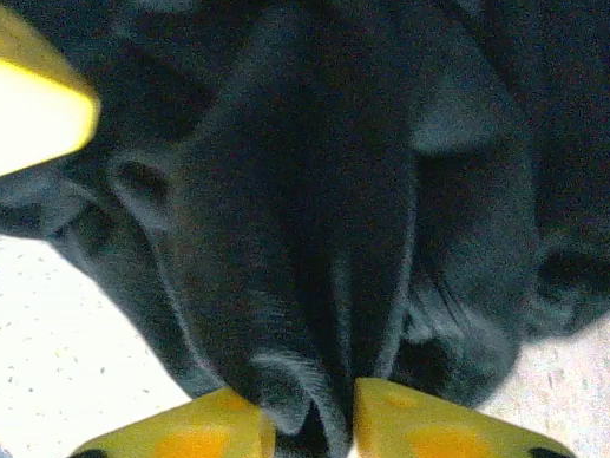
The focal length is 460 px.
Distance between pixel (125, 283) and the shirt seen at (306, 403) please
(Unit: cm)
8.0
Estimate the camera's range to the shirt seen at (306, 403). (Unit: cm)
8.1
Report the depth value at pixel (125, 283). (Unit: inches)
5.5
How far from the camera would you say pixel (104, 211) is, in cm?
14.7
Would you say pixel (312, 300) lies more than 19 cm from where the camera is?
No
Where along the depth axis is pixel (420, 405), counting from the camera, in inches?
3.0
